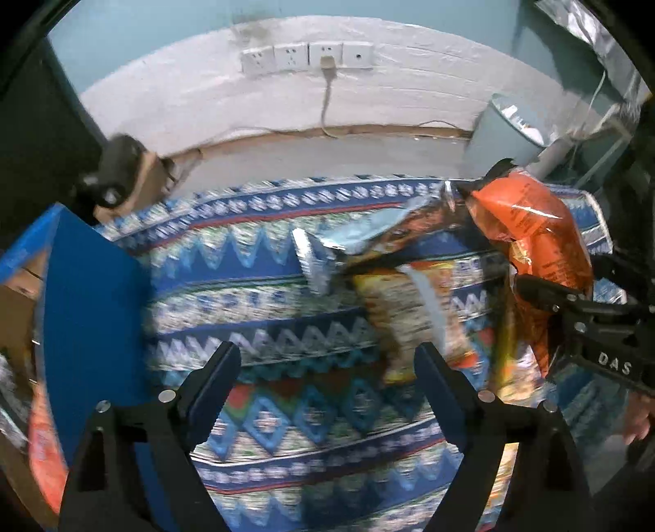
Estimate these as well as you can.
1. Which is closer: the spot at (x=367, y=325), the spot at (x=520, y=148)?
The spot at (x=367, y=325)
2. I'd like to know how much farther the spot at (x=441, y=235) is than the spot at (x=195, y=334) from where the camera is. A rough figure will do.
50 mm
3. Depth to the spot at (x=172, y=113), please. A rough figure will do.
513 mm
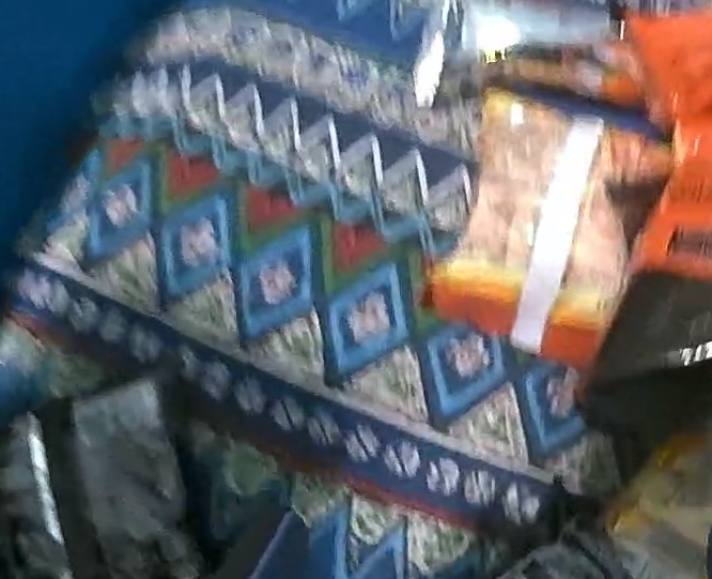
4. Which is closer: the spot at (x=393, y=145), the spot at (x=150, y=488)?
The spot at (x=150, y=488)
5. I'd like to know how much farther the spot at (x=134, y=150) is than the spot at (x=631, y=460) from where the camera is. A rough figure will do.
50 mm
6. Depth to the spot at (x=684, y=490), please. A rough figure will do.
169 mm
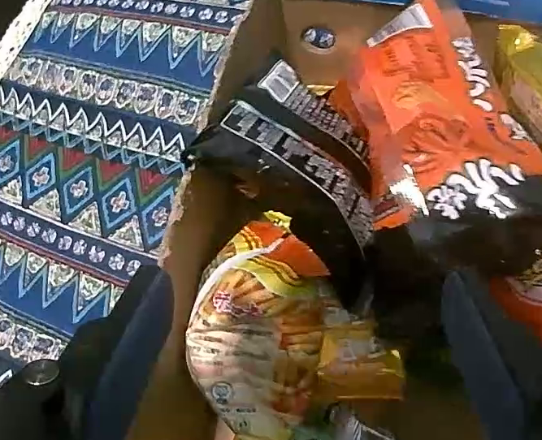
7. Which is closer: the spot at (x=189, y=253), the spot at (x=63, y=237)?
The spot at (x=189, y=253)
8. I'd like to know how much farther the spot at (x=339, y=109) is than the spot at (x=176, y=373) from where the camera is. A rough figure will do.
40 mm
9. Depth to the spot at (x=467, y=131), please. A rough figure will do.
186 mm
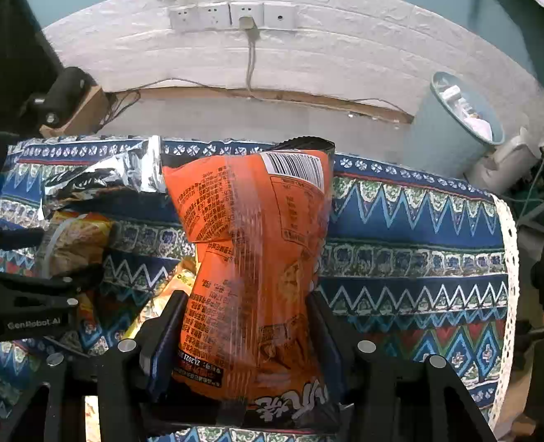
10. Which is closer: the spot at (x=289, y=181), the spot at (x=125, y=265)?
The spot at (x=289, y=181)
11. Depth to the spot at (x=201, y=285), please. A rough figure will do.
89 mm
